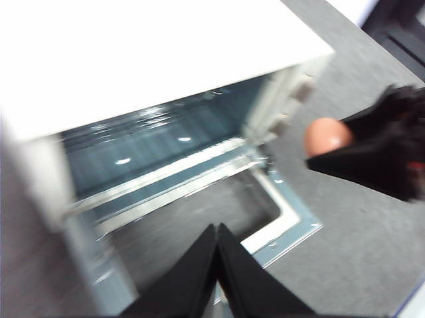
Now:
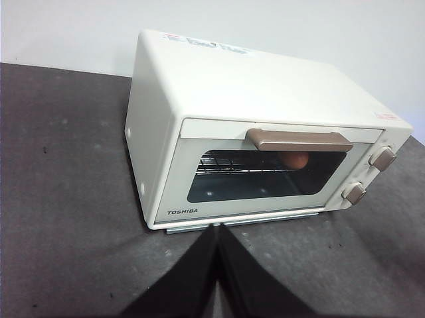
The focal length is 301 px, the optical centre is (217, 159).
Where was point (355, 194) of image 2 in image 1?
[281, 128]
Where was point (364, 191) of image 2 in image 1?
[289, 124]
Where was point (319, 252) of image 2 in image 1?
[251, 191]
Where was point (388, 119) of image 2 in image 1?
[304, 46]
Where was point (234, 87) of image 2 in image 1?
[100, 59]
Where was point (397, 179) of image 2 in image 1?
[329, 79]
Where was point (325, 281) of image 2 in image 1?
[258, 221]
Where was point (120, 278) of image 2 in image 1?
[42, 292]
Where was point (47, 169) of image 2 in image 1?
out of view
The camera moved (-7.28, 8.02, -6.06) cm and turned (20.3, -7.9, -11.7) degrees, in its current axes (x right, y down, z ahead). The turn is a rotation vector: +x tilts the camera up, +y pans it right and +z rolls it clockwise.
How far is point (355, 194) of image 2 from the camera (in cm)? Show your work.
In image 1: (281, 128)
Lens distortion: small
With the camera's turn undone = (281, 128) rotated by (-20.3, 7.9, 11.7) degrees = (323, 256)
Disparity in y = 256 - 194 = 62 px
Pixels from centre = 256 - 159 = 97 px
Depth = (focal length · move down - pixels from centre · move ahead) / disparity = (301 · 8.02 - 97 · (-6.06)) / 62 = (2414.02 - (-587.82)) / 62 = 3001.84 / 62 = 48.4 cm
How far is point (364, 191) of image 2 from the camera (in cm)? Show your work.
In image 1: (289, 124)
Lens distortion: small
With the camera's turn undone = (289, 124) rotated by (-20.3, 7.9, 11.7) degrees = (333, 254)
Disparity in y = 254 - 191 = 63 px
Pixels from centre = 254 - 159 = 95 px
Depth = (focal length · move down - pixels from centre · move ahead) / disparity = (301 · 8.02 - 95 · (-6.06)) / 63 = (2414.02 - (-575.7)) / 63 = 2989.72 / 63 = 47.5 cm
